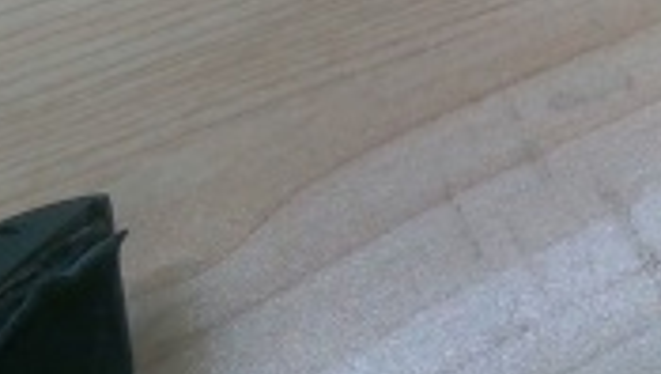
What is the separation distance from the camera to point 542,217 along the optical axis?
104mm

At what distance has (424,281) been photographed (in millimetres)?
103

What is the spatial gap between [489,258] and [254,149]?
0.035m

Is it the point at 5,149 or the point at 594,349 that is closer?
the point at 594,349

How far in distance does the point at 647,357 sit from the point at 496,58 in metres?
0.046

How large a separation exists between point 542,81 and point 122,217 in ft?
0.196

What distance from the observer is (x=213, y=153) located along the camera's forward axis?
0.376 ft

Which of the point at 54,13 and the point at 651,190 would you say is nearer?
the point at 651,190

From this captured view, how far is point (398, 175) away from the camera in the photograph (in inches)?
4.30

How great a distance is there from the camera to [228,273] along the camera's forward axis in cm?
10.7

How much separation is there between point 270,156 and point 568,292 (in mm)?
44

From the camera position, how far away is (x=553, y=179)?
0.106 m

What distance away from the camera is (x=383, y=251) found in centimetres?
10.5

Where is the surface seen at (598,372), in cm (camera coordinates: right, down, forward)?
(3.2, 2.2, 9.5)

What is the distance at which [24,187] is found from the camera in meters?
0.116

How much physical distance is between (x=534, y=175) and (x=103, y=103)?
0.061 m

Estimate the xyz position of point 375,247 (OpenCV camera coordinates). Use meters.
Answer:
(0.006, 0.008, 0.106)

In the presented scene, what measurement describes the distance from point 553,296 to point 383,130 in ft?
0.106

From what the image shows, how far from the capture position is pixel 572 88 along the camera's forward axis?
11.1cm

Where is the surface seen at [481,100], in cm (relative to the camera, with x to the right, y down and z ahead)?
(2.1, -1.2, 11.3)
